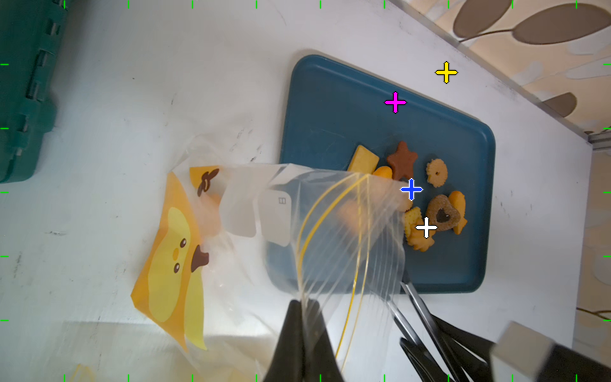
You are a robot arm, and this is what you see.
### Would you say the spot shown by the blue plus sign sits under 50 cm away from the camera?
yes

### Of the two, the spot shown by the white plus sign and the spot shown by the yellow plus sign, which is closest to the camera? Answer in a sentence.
The nearer to the camera, of the spot shown by the white plus sign and the spot shown by the yellow plus sign, is the spot shown by the white plus sign.

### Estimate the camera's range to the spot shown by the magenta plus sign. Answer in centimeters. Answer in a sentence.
Measured from the camera, the spot shown by the magenta plus sign is 30.8 cm away.

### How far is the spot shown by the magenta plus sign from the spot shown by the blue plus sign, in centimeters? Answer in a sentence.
Taking depth into account, the spot shown by the magenta plus sign and the spot shown by the blue plus sign are 12.0 cm apart.

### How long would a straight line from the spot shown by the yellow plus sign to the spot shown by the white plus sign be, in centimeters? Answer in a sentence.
The Euclidean distance from the spot shown by the yellow plus sign to the spot shown by the white plus sign measures 24.2 cm.

